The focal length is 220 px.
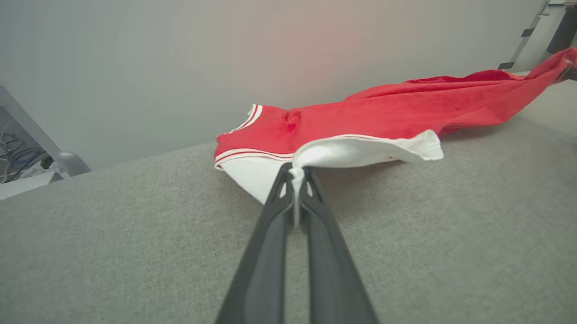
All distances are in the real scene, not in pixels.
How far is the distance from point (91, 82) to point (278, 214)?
499mm

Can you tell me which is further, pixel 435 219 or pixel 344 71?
pixel 344 71

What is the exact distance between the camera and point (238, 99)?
0.480 metres

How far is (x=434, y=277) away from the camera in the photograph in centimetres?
14.1

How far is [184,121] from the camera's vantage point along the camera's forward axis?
484mm

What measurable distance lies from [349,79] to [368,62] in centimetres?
5.5

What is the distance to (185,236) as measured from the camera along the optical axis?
0.174 m

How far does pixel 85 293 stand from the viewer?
14.5 centimetres

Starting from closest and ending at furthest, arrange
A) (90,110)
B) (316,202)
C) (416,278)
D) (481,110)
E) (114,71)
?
(316,202) < (416,278) < (481,110) < (114,71) < (90,110)

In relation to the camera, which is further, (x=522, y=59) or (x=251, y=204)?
(x=522, y=59)

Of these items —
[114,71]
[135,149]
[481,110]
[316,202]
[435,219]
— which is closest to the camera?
[316,202]

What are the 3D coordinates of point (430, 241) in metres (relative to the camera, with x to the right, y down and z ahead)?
(0.103, 0.065, 0.158)

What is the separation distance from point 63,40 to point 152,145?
240 mm

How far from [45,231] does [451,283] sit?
332mm

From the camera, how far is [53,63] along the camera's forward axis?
0.354m

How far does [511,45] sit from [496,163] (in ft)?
2.024

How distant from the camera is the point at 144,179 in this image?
234 millimetres

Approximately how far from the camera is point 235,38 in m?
0.401

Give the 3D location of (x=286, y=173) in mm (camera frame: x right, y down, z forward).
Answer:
(-1, 9, 98)

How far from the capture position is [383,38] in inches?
18.47

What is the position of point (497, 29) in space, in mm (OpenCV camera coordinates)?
(525, -311, 527)

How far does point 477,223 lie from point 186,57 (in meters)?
0.470

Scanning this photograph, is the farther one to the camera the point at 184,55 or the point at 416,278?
the point at 184,55
